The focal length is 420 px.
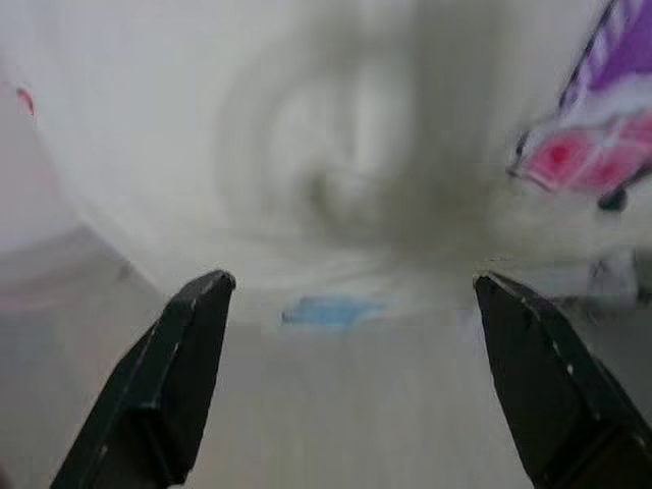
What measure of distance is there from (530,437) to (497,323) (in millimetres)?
25

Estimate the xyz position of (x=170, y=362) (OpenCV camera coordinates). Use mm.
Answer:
(-27, 20, 71)

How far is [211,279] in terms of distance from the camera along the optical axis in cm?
9.8

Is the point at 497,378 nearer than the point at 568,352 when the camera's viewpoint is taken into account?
No

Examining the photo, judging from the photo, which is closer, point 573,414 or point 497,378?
point 573,414

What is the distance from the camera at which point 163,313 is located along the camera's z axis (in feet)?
0.267

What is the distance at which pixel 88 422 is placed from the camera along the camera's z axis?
64mm

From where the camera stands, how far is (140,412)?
0.065 meters

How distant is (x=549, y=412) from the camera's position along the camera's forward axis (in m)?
0.075

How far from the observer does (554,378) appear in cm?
7.3

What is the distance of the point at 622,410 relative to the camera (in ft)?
0.208

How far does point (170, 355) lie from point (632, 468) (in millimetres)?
87

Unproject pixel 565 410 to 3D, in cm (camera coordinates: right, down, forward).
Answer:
(4.0, 2.8, 7.0)

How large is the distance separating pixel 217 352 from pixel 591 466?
7.7 cm

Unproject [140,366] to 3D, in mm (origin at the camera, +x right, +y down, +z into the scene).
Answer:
(-32, 21, 71)

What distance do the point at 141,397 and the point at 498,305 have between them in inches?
3.00

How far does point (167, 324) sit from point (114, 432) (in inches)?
0.82

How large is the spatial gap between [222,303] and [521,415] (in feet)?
0.235

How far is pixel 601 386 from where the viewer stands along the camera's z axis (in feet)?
0.218

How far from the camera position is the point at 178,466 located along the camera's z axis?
0.075 metres
